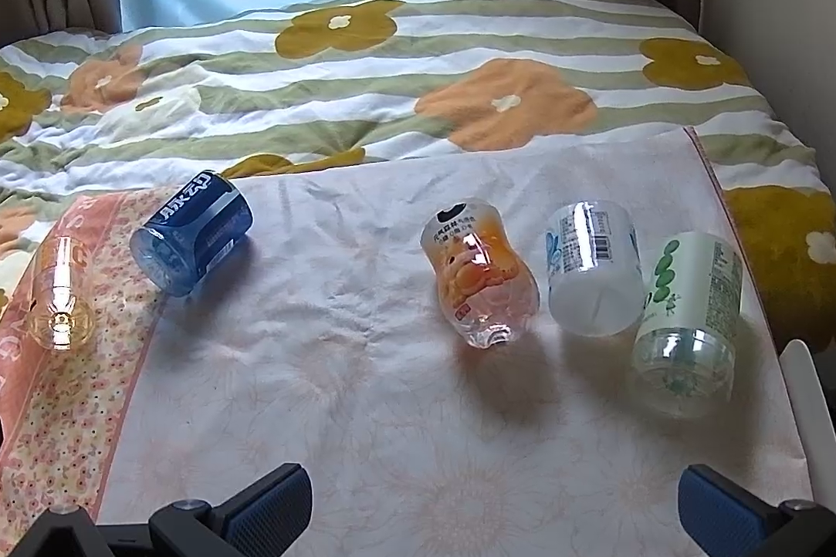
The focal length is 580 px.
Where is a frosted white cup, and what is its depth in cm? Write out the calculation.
Location: (596, 295)
Edges: (592, 201), (598, 336)
Size in pixels = sqrt((598 - 592)^2 + (336 - 201)^2) = 135 px
Actual size ≈ 8.8 cm
Distance from the camera = focal length * actual size / size in pixels = 580 * 8.8 / 135 = 37.8 cm
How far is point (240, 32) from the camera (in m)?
1.05
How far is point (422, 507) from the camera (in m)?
0.31
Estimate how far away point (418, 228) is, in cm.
43.8
